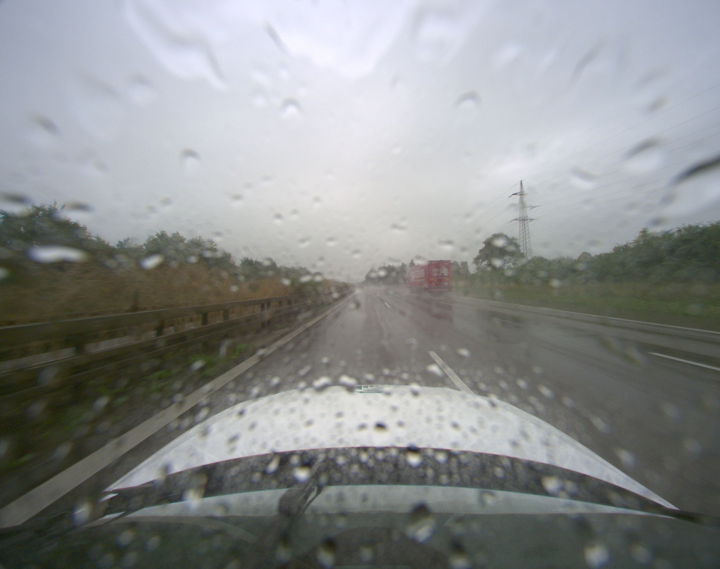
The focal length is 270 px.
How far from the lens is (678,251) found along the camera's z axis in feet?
58.8

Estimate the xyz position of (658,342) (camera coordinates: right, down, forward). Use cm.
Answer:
(718, 143, 660)

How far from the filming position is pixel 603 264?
21796 millimetres

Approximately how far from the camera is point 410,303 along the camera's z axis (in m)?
28.8

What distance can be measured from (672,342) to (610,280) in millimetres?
18692

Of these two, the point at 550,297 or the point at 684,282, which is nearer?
the point at 684,282

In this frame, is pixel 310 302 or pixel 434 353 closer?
pixel 434 353

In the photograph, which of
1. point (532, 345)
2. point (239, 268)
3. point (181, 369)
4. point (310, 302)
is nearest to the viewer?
point (181, 369)

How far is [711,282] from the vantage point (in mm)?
14712

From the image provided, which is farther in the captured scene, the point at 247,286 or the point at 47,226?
the point at 47,226

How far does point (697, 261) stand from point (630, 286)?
3.33m

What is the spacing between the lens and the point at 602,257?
880 inches

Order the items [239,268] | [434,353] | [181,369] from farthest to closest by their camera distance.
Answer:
[239,268] → [434,353] → [181,369]

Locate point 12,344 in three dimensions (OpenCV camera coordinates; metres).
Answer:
(-3.67, 0.63, 2.81)

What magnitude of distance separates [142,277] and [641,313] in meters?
20.8

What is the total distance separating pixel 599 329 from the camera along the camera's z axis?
8090 mm

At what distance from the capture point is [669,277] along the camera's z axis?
17352 millimetres

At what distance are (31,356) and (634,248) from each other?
30.7 meters

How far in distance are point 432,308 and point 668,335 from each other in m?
21.3

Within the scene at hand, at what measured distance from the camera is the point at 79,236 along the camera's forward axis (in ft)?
94.7

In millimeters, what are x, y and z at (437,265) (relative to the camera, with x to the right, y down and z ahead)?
(7653, -1840, 28512)

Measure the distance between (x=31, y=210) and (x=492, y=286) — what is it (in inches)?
2035

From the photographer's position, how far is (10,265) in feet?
12.2
